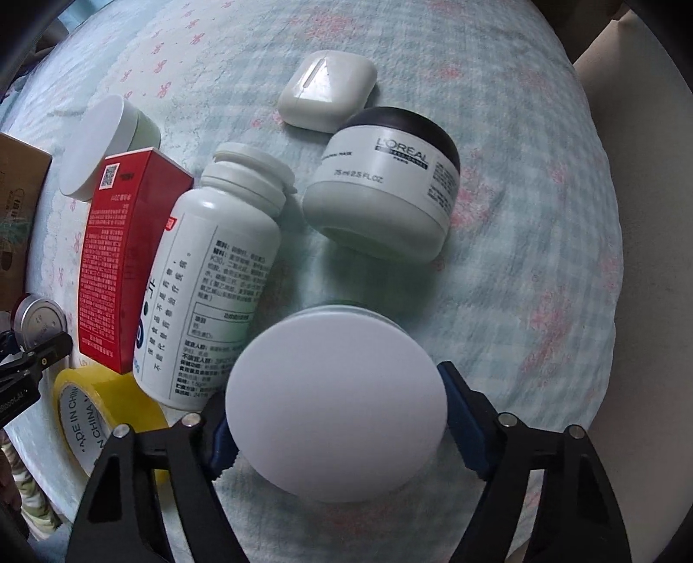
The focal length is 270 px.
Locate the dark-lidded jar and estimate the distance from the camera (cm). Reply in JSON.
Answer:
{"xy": [386, 191], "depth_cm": 8.1}

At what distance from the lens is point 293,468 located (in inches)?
2.69

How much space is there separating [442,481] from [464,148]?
19.5 cm

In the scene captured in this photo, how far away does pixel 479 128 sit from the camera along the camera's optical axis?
0.396 feet

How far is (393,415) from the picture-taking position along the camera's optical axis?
7.0 centimetres

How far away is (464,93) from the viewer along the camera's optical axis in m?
0.120

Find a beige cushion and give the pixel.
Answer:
(628, 173)

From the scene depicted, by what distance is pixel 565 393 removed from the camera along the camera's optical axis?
0.424ft

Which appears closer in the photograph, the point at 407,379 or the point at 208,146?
the point at 407,379

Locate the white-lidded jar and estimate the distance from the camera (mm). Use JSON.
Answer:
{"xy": [336, 403], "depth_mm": 69}

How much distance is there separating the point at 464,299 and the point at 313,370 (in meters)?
0.089

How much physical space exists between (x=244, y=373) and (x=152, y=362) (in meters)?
0.048

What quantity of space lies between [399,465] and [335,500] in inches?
1.00

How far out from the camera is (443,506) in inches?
4.95

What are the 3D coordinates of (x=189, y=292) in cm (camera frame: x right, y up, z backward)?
(-5.7, 0.2, -8.4)

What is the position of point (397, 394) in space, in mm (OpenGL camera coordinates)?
(14, -27, -70)

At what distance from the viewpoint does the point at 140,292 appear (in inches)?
3.76

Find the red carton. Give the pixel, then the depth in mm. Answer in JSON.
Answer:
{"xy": [121, 256], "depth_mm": 82}

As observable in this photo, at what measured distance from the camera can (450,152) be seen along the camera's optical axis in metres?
0.085

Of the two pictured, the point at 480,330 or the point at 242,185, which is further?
the point at 480,330

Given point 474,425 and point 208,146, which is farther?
point 208,146
